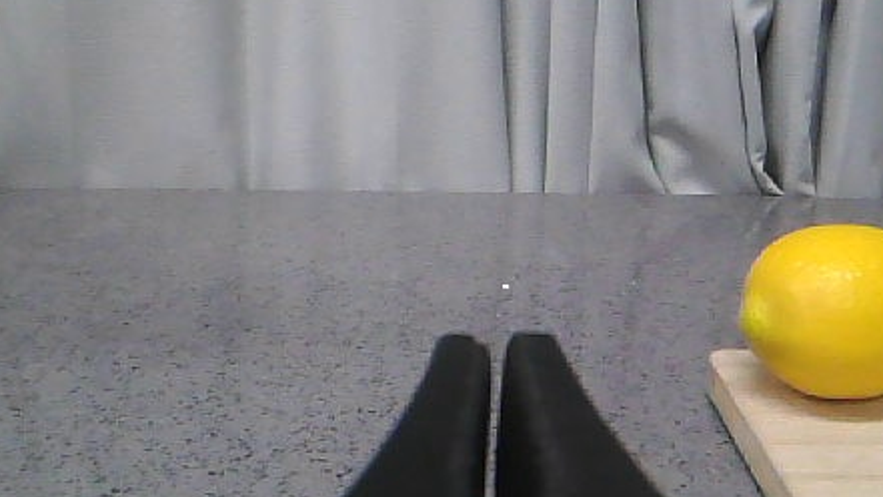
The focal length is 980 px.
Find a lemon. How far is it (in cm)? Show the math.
Pixel: (849, 305)
Opposite edges: (850, 225), (850, 397)
Size in pixels = 397 - 225 = 172 px
Real size ≈ 6.4 cm
Depth = focal length * real size / size in pixels = 980 * 6.4 / 172 = 36.5 cm
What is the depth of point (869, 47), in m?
0.74
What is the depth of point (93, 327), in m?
0.48
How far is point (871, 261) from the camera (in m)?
0.37
